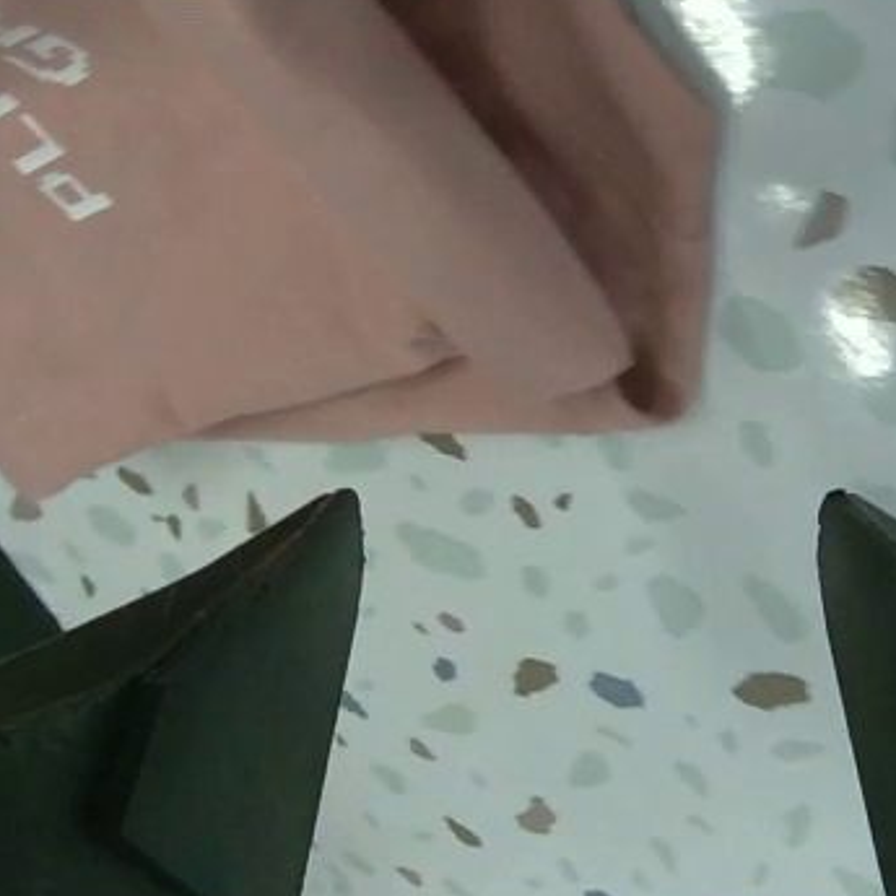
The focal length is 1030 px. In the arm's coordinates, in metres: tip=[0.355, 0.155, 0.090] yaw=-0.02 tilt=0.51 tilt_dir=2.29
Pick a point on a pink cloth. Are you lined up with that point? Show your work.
Pink cloth: pixel (42, 107)
Where the gripper would land: (727, 306)
Gap right in the picture ≈ -0.138 m
Gap up in the picture ≈ 0.039 m
Picture right, in the arm's axes = (cos(yaw), sin(yaw)) = (cos(-0.02), sin(-0.02)) = (1.000, -0.020)
Picture up, in the arm's axes = (-sin(yaw), cos(yaw)) = (0.020, 1.000)
Move = gap right × picture right + gap up × picture up = -0.138 × (1.000, -0.020) + 0.039 × (0.020, 1.000) = (-0.137, 0.042) m
New position = tip + move = (0.355, 0.155) + (-0.137, 0.042) = (0.218, 0.197) m
Distance to move = √((-0.137)² + 0.042²) = 0.143 m
Lined up (within 0.02 m)? 0.143 ≥ 0.02, so no
